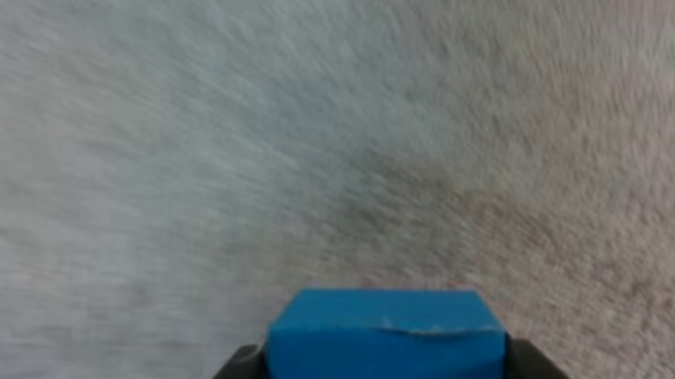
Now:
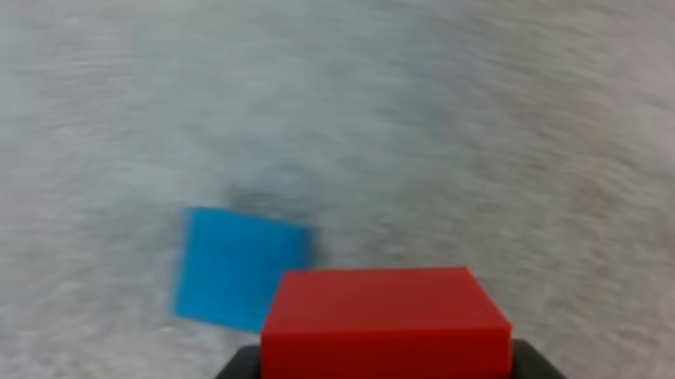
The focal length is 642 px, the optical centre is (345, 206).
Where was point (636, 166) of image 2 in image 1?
[403, 176]
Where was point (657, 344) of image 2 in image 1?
out of view
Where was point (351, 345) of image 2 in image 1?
moved
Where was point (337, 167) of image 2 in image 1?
[51, 221]
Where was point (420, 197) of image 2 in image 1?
[157, 246]
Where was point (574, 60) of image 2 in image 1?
[315, 58]
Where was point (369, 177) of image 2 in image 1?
[91, 229]
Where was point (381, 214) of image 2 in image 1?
[112, 273]
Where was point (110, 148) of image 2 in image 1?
out of view
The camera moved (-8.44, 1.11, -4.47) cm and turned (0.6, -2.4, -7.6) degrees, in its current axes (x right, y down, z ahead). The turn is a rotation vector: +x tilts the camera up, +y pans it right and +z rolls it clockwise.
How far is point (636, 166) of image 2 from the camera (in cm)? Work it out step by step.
In image 1: (403, 176)
Lens distortion: small
Without the rotation = (403, 176) rotated by (-0.6, 2.4, 7.6) degrees = (433, 192)
Shift in x = 433 - 636 = -203 px
Pixels from centre = 433 - 345 = 88 px
Depth = (focal length · move right - pixels from centre · move ahead) / shift = (642 · (-8.44) - 88 · (-4.47)) / (-203) = (-5418.48 - (-393.36)) / (-203) = -5025.12 / (-203) = 24.8 cm
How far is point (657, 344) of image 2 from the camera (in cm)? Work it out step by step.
In image 1: out of view, so can't triangulate
Depth ≈ 25.1 cm
